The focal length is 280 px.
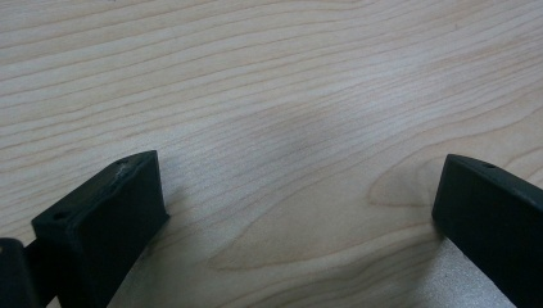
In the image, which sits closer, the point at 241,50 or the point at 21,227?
the point at 21,227

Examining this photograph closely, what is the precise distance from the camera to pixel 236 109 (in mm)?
114

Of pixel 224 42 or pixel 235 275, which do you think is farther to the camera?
pixel 224 42

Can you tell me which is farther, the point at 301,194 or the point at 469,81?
the point at 469,81

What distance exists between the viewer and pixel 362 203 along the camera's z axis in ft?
0.321

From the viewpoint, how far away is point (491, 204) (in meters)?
0.066

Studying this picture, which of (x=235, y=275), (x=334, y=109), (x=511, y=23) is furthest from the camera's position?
(x=511, y=23)

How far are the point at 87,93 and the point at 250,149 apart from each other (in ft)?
0.246

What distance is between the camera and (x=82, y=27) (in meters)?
0.133

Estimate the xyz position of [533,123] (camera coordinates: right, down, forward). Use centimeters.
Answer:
(10.5, -1.2, 11.1)

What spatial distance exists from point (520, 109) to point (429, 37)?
0.161ft

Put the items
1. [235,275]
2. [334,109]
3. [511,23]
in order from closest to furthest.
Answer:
[235,275] → [334,109] → [511,23]

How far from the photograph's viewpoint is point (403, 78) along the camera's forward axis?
120 mm

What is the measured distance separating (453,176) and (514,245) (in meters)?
0.021

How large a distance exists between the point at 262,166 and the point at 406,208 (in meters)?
0.053

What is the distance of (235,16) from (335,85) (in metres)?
0.062

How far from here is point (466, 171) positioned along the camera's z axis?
7.3cm

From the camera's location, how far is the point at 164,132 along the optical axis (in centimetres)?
11.0

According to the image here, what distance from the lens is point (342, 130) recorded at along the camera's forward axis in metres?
0.110

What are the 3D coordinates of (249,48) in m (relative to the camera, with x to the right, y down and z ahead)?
(-0.010, -0.049, 0.128)

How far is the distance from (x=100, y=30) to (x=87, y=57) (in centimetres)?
1.7

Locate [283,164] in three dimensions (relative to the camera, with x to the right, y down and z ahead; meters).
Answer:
(0.004, 0.004, 0.104)

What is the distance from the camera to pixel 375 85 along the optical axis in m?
0.119
